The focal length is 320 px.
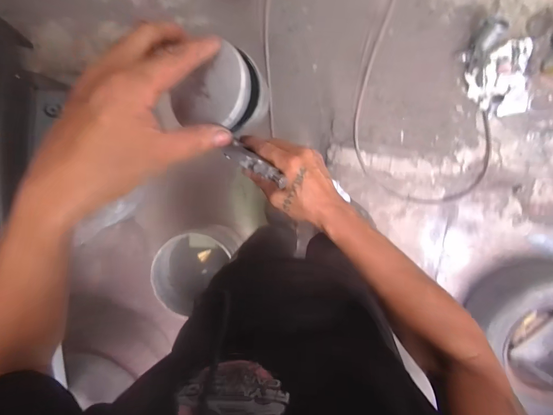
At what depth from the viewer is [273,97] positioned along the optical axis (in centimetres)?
140.1

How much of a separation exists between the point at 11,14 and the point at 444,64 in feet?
5.649

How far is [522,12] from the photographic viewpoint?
46.26 inches

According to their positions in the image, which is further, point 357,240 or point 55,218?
point 357,240

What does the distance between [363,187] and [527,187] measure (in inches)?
25.30

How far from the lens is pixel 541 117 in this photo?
4.034ft

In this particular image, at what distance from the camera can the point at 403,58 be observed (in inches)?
49.06

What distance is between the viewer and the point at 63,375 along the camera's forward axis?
808mm

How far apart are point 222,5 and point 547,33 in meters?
1.268

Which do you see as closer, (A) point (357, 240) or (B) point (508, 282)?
(A) point (357, 240)

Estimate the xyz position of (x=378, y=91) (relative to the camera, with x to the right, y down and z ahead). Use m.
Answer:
(0.402, -0.459, 1.250)

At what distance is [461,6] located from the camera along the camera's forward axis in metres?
1.237

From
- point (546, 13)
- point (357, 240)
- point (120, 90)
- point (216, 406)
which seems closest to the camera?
point (120, 90)

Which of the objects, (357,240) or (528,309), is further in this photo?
(528,309)

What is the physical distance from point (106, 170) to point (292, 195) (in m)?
0.220

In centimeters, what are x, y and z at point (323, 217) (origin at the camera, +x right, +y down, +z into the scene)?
(6.0, 1.3, 39.9)

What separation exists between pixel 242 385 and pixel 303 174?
0.234 metres

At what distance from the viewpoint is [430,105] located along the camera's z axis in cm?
124.2

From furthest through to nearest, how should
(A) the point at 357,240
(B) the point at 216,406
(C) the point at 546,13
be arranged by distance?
(C) the point at 546,13
(A) the point at 357,240
(B) the point at 216,406

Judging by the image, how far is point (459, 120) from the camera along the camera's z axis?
1.276 m

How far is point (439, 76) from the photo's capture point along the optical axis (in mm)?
1208

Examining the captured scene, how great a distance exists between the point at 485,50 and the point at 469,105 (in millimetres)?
194

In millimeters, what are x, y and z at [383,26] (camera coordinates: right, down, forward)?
(419, -709, 1243)
